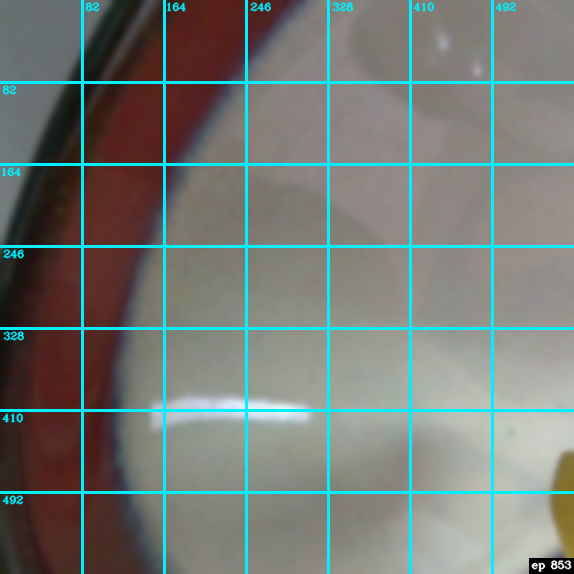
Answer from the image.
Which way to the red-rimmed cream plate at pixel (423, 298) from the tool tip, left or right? right
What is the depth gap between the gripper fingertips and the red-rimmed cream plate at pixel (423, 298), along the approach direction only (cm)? 4.1
